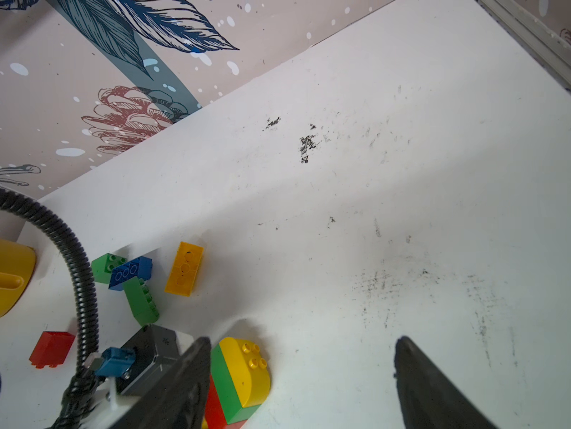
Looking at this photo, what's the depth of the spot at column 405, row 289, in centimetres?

22.8 cm.

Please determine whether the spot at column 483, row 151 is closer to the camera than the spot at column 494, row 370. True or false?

False.

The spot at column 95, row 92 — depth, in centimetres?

53.5 cm.

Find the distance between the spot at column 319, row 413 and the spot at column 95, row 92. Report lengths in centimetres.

67.2 cm.

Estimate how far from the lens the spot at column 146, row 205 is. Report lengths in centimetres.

48.4 cm.

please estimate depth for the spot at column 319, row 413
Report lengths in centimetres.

22.2 cm.

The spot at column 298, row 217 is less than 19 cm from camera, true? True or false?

False.

